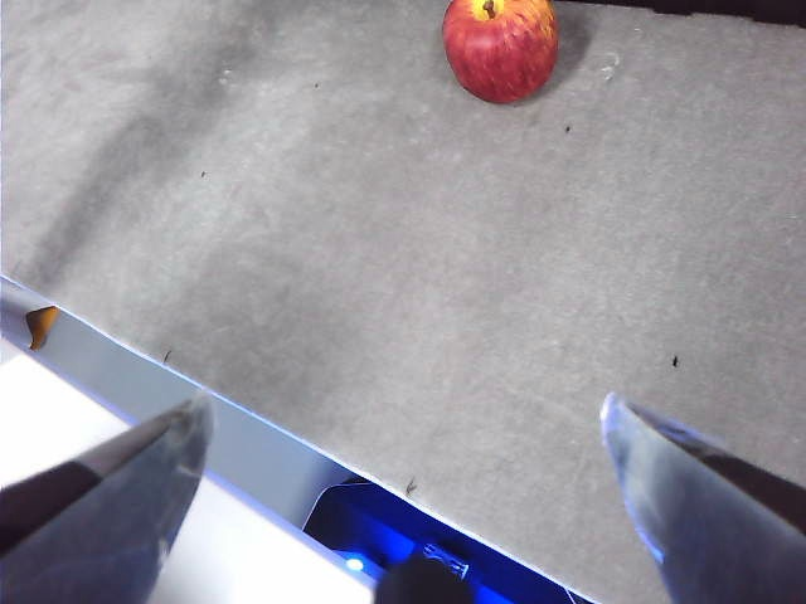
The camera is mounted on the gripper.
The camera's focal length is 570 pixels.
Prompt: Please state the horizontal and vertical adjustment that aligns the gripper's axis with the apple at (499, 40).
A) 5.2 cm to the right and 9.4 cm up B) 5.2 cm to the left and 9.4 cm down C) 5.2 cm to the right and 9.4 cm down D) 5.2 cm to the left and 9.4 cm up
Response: A) 5.2 cm to the right and 9.4 cm up

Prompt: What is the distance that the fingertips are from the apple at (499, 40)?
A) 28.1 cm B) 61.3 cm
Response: A) 28.1 cm

